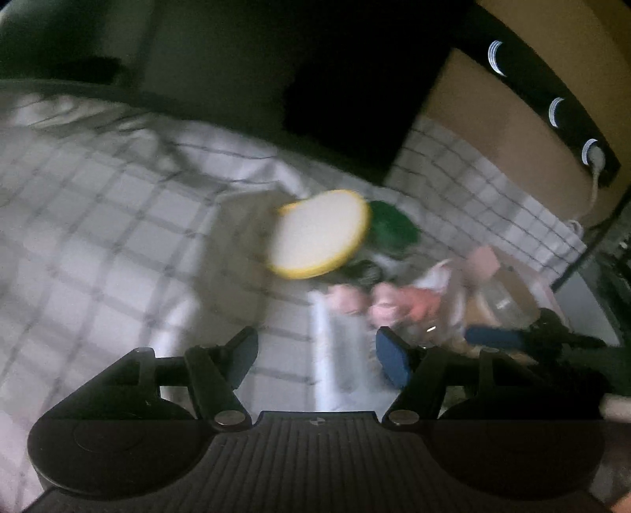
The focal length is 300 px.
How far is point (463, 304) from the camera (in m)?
0.298
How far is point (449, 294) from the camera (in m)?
0.298
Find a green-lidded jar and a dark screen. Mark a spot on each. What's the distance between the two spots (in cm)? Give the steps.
Green-lidded jar: at (392, 227), depth ≈ 27.7 cm
Dark screen: at (342, 79), depth ≈ 25.0 cm
Difference across the image ≈ 15.4 cm
Depth difference = 27.7 − 25.0 = 2.7 cm
Straight-line distance = √(difference across the image² + depth difference²) = √(15.4² + 2.7²) = 15.6 cm
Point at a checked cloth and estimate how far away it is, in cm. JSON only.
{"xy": [98, 236], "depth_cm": 18.3}
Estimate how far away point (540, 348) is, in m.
0.182
